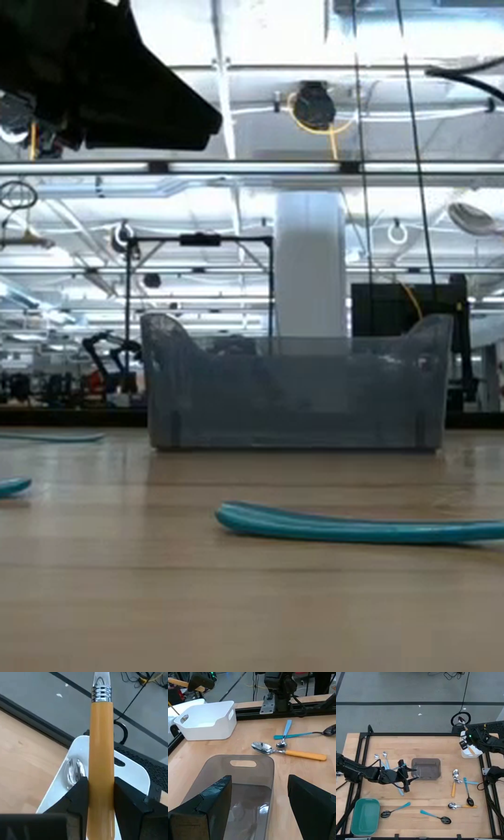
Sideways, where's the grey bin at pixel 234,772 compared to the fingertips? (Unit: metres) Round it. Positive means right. -0.03
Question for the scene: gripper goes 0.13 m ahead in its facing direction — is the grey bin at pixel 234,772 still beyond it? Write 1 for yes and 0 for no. 1
